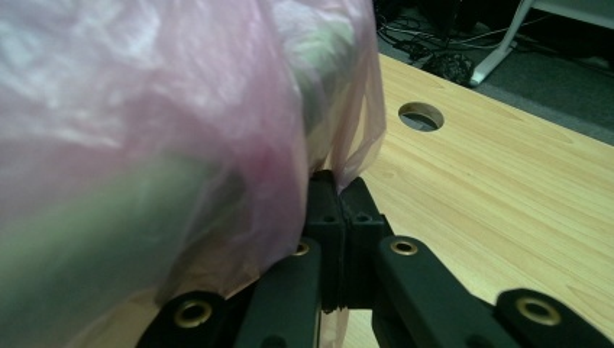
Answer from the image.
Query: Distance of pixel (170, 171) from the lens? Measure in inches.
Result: Pixel (170, 171) sits about 2.1 in away.
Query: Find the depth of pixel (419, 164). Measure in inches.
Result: Close to 11.9 in.
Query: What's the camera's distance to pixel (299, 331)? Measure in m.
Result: Depth: 0.049 m.
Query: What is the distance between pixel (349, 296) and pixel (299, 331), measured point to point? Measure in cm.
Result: Around 3.4 cm.
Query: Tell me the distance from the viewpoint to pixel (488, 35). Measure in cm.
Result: Roughly 164.6 cm.
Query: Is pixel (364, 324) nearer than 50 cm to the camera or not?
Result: yep
